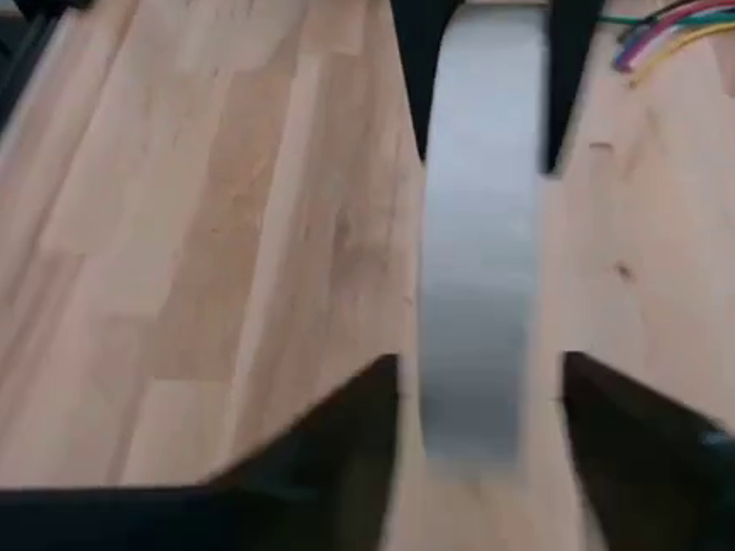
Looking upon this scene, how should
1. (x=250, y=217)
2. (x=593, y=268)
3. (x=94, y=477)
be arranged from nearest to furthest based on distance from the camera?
(x=94, y=477) → (x=593, y=268) → (x=250, y=217)

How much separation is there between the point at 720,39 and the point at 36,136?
0.49 metres

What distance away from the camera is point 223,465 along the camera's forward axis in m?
0.28

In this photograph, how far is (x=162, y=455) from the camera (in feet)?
0.93

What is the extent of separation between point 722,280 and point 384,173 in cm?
21.4

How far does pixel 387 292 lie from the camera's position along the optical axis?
31.4 centimetres

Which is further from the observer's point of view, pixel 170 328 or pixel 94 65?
pixel 94 65

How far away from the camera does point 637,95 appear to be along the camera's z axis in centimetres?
36.9

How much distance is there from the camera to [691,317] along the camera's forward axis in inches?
11.42

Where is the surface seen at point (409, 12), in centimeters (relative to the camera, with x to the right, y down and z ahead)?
(0.8, -5.1, 10.6)

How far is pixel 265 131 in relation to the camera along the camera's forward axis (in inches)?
14.82

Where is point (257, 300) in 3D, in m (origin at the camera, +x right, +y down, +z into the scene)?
(-0.061, 0.014, 0.318)

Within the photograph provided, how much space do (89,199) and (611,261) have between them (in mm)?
323

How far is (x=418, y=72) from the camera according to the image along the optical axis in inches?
4.13

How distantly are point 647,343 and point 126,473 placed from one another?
0.28m

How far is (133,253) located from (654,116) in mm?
349

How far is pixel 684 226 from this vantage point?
31.7 cm

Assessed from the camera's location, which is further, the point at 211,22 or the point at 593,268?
the point at 211,22

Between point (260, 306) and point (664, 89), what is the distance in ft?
1.03

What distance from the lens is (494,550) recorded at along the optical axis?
0.25m

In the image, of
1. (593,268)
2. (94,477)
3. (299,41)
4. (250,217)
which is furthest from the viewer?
(299,41)

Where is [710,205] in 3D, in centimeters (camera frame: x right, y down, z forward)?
(21.6, -4.4, 32.2)

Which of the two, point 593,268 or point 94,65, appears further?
point 94,65
